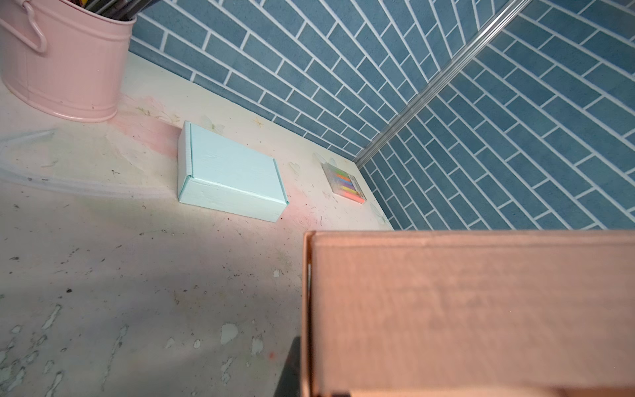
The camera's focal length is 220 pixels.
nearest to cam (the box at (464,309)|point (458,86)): box at (464,309)
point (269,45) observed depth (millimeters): 493
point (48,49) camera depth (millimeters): 206
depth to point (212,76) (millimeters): 499
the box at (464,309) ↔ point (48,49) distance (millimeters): 356
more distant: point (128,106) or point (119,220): point (128,106)
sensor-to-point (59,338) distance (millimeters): 162
